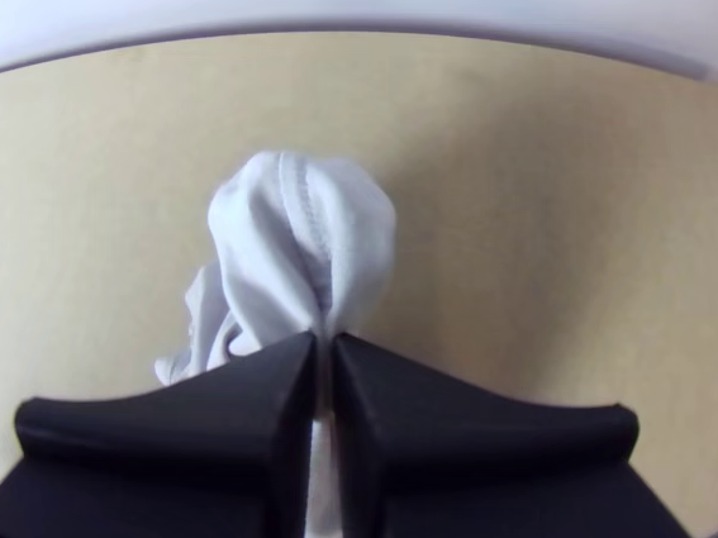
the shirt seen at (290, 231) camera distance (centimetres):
11.3
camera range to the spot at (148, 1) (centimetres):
30.6
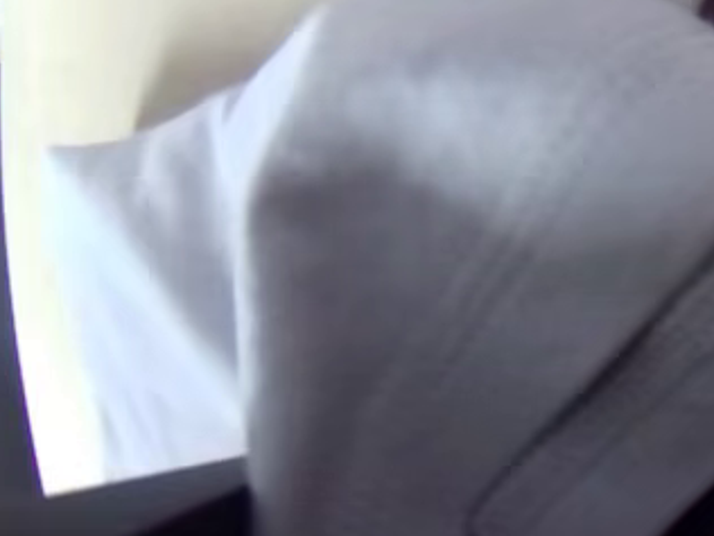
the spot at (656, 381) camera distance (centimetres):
6.8
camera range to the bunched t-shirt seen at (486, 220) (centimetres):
7.2
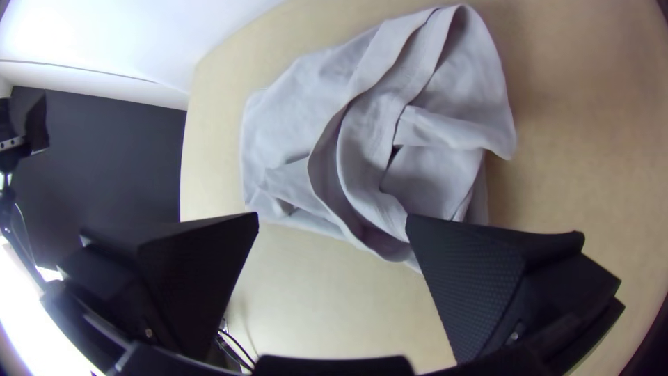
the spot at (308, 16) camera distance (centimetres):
30.5
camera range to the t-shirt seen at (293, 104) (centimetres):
24.2
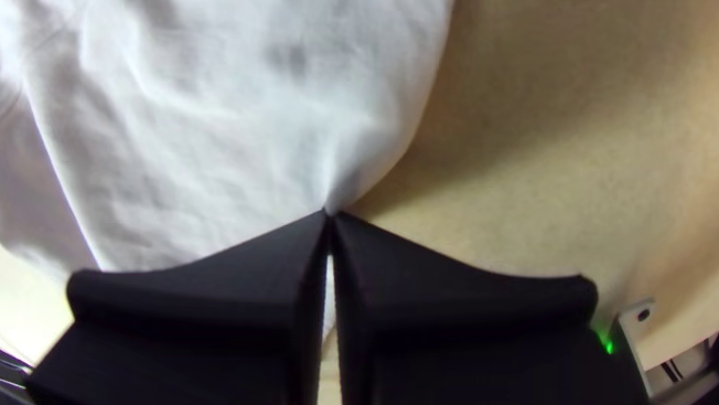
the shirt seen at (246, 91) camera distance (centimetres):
8.9
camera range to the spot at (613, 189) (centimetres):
10.8
